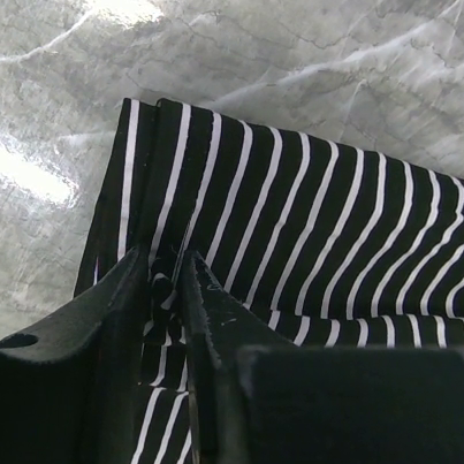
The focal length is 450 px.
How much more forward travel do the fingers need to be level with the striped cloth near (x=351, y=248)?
roughly 0.9 centimeters
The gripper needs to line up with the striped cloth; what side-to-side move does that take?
right: 6.6 centimeters
